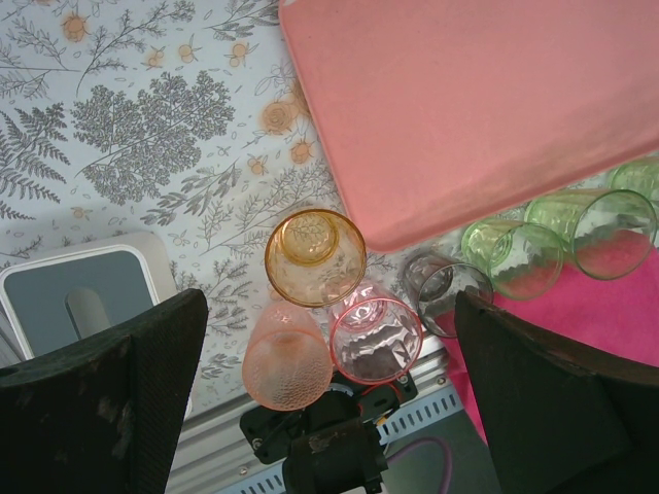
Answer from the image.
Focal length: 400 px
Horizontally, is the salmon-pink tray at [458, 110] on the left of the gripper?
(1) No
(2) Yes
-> (1)
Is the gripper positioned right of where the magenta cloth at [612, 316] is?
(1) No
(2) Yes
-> (1)
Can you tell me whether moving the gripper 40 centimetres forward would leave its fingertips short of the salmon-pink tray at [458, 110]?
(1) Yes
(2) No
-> (2)
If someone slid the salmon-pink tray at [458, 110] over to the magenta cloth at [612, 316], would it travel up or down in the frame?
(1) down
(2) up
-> (1)
